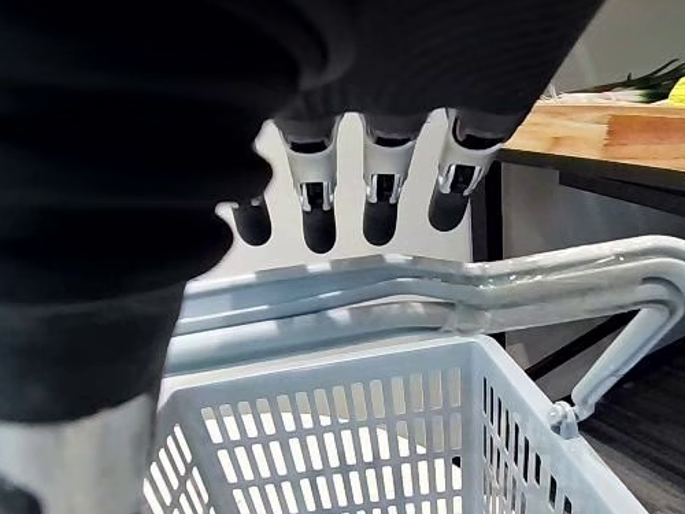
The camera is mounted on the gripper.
- I'd like to know the distance between the surface at <411, 59> and the surface at <376, 225>. Roughly is fine.
- About 98 millimetres.
- Is the separation between the surface at <376, 225> and the camera under 200 millimetres?
- Yes.
- How far does the camera sit from the surface at <378, 378>? Roughly is fine.
- About 322 millimetres.
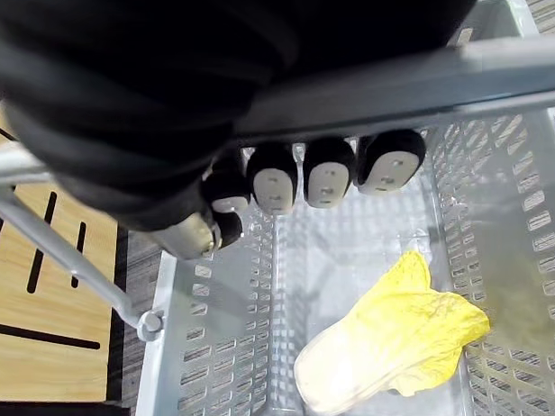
- I'd like to know the distance between the grey basket at pixel <523, 224> and the surface at <236, 328>. Roughly is fine.
- About 239 millimetres.
- Is the separation between the grey basket at pixel <523, 224> and the camera under 300 millimetres?
- Yes.
- How far does the camera sit from the surface at <175, 377>? Roughly is fine.
- About 182 millimetres.
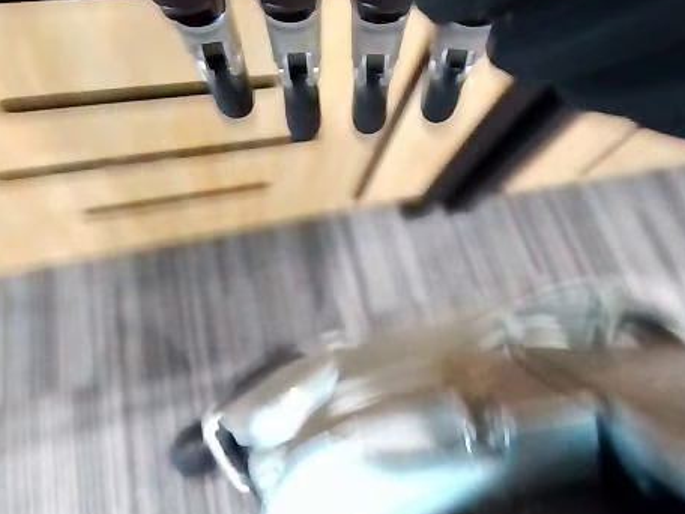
- I'd like to know the distance between the surface at <92, 305> and the surface at <263, 232>. Roughly is fine.
- About 294 millimetres.
- Is the separation between the surface at <263, 232> and the camera under 1000 millimetres?
- Yes.
- How far does the camera sit from the surface at <42, 472>? Roughly is fine.
- About 638 millimetres.
